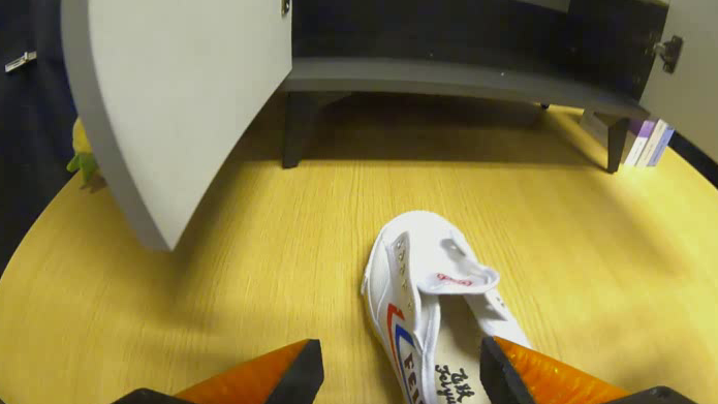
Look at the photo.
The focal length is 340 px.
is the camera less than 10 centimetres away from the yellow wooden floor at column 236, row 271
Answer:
nope
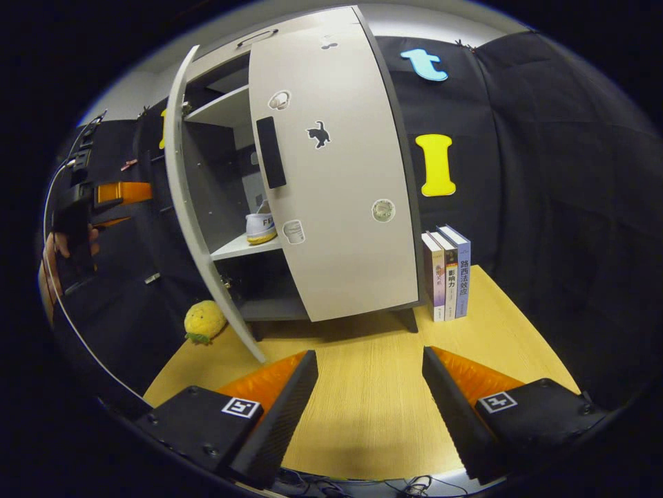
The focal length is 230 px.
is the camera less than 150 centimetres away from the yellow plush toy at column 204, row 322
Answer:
yep
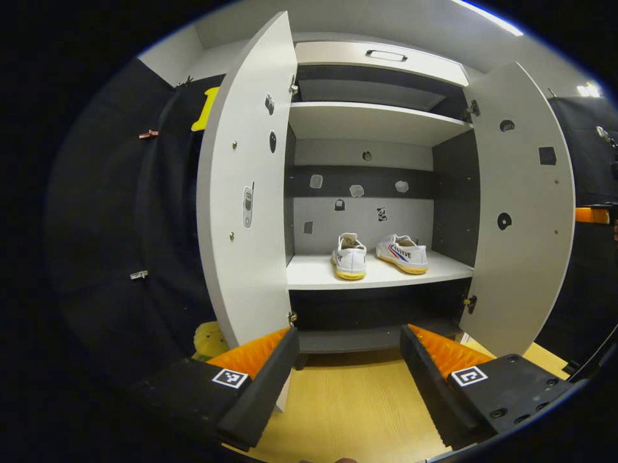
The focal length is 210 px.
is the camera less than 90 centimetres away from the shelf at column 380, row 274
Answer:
yep
